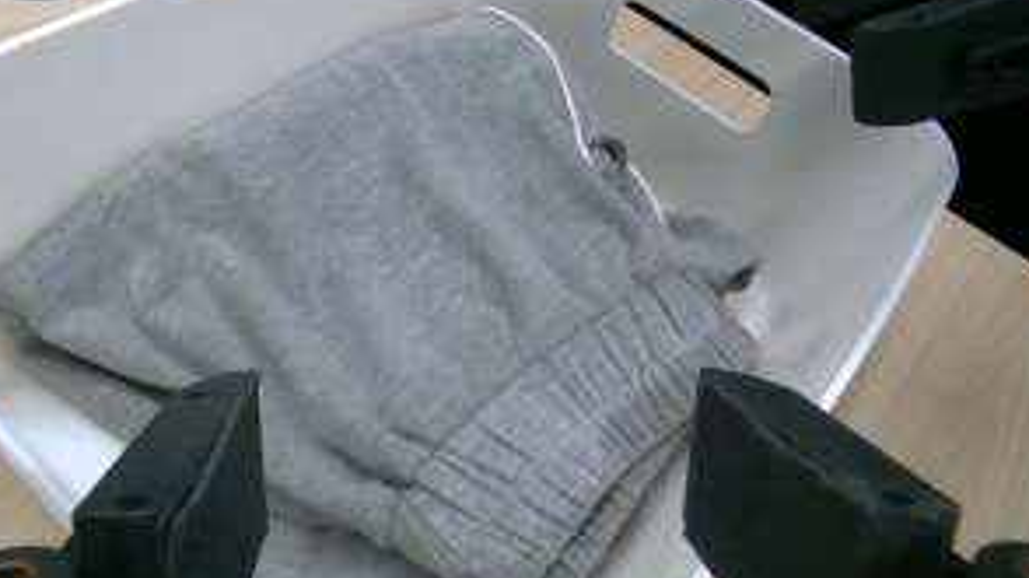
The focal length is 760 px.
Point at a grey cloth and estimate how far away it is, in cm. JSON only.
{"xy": [400, 243], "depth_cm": 25.9}
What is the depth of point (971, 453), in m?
0.30
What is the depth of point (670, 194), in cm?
32.9
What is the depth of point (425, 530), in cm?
20.0
